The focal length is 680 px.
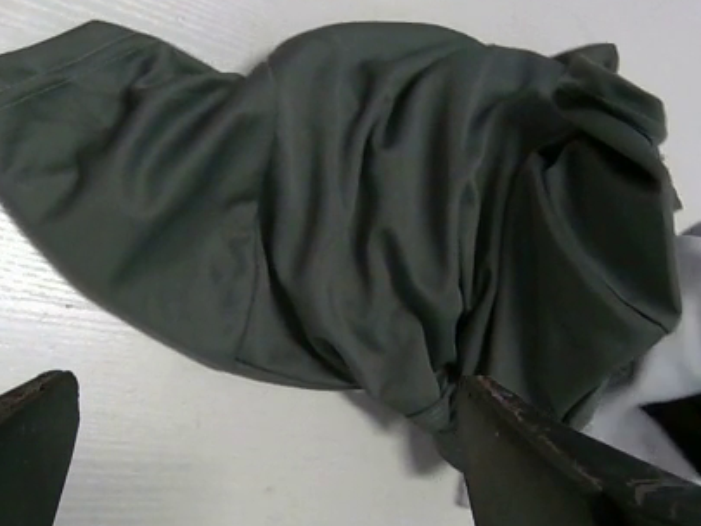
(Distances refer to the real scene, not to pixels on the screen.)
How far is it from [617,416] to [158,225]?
10.59 inches

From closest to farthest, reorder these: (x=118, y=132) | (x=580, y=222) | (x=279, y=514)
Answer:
(x=118, y=132) < (x=279, y=514) < (x=580, y=222)

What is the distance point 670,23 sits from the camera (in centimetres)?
54.8

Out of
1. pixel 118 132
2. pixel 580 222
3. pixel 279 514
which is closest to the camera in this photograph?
pixel 118 132

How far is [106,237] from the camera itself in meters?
0.27

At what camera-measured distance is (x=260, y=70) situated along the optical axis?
314 mm

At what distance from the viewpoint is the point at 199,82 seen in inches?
11.76

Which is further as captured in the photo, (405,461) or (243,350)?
(405,461)

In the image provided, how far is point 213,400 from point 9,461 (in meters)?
0.19

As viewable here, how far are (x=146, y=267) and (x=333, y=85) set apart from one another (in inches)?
4.97

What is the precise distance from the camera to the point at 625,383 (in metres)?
0.37

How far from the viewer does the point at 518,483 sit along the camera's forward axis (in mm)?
110

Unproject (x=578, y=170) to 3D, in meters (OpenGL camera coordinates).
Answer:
(0.111, 0.045, -0.349)

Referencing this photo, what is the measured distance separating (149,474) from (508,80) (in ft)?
0.91

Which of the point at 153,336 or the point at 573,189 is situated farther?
the point at 573,189

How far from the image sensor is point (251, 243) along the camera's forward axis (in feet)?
1.00

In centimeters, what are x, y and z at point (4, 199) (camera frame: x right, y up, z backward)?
(-13.1, 2.4, -24.9)

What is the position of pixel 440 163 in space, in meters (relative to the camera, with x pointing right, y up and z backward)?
(0.044, 0.049, -0.351)

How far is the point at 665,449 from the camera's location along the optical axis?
1.260ft

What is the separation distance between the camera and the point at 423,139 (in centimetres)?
35.3

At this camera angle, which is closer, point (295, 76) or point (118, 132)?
point (118, 132)

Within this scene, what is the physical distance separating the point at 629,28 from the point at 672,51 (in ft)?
0.18

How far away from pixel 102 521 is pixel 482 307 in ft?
0.68
